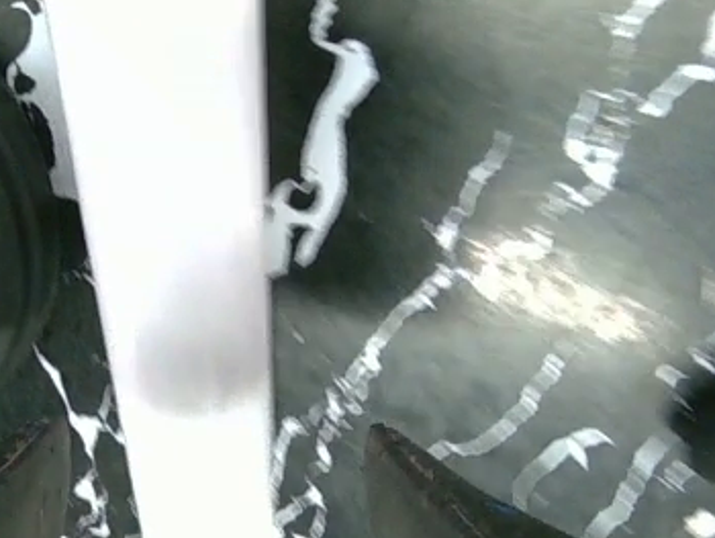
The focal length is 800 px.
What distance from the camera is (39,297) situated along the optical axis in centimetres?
16.5

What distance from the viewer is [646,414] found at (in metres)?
0.187

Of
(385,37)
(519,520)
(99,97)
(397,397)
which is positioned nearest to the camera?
(519,520)

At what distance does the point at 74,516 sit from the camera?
203 millimetres

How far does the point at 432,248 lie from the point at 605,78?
44 millimetres

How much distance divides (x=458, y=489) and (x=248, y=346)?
59 millimetres

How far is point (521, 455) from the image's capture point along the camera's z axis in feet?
0.630

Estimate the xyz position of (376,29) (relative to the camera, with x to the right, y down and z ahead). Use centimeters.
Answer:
(0.3, -4.3, 15.3)

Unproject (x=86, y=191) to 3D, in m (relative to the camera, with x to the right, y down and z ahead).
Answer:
(-0.047, -0.014, 0.135)

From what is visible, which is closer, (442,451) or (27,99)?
(27,99)

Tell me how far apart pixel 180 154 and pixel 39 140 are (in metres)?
0.049

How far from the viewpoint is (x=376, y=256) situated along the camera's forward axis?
0.563 feet

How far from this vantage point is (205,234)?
5.42 inches

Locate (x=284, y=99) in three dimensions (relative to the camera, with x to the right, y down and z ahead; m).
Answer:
(-0.014, -0.033, 0.158)

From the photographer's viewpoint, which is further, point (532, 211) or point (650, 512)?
point (650, 512)

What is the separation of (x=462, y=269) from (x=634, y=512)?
0.253 feet

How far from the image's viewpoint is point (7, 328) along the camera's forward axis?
161mm

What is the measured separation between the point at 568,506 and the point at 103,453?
0.115m

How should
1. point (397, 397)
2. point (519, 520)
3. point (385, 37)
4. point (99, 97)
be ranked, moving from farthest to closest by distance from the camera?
point (397, 397) → point (385, 37) → point (99, 97) → point (519, 520)

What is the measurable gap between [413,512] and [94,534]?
129 mm

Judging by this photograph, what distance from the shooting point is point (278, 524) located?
20.3cm

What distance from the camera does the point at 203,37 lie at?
123 millimetres
